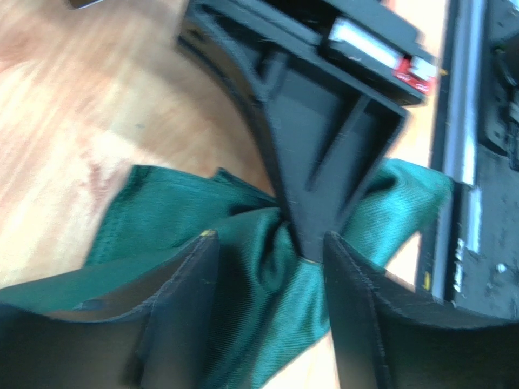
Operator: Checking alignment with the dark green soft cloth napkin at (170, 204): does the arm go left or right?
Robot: Left.
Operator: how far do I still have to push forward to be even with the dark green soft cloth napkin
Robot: Roughly 1.1 inches.
